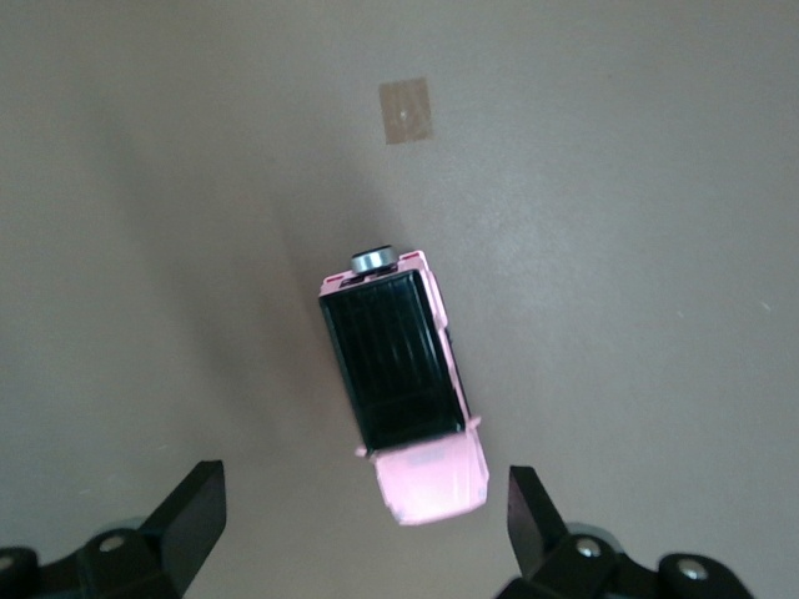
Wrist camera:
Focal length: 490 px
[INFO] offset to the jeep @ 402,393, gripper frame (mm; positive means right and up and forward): (+11, +21, +28)
